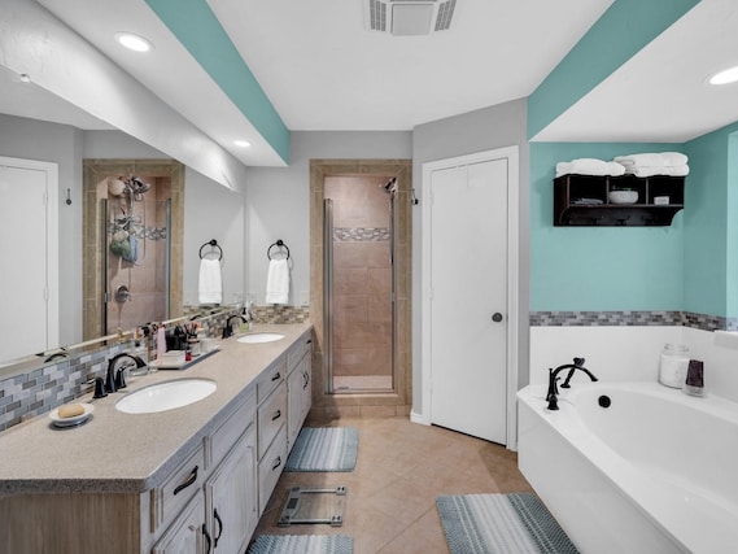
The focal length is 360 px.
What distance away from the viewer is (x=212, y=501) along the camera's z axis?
1290 millimetres

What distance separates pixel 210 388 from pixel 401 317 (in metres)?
1.81

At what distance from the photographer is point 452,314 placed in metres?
2.83

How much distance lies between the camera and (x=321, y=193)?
3.22m

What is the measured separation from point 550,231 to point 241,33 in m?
2.17

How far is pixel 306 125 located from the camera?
3.07 metres

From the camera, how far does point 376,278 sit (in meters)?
4.16

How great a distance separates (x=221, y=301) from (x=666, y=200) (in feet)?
10.2

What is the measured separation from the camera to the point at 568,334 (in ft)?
7.94

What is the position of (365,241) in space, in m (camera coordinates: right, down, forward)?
(-0.04, -0.40, 4.16)

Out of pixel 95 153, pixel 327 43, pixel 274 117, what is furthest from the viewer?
pixel 274 117

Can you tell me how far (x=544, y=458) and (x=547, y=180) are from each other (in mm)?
1727

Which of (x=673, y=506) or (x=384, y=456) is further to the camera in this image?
(x=384, y=456)

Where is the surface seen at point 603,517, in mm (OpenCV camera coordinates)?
(906, 924, 1358)

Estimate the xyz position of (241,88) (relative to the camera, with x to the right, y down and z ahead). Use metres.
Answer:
(-0.72, -1.07, 2.09)

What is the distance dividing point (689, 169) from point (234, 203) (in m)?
3.28

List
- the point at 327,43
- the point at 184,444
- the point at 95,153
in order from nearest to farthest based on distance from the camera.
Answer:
the point at 184,444 < the point at 95,153 < the point at 327,43

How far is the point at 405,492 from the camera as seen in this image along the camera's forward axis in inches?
85.3

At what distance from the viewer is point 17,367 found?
122 cm

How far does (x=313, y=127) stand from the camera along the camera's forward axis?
3.12 metres

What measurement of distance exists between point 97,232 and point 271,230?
1705 millimetres

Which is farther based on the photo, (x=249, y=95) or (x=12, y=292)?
(x=249, y=95)
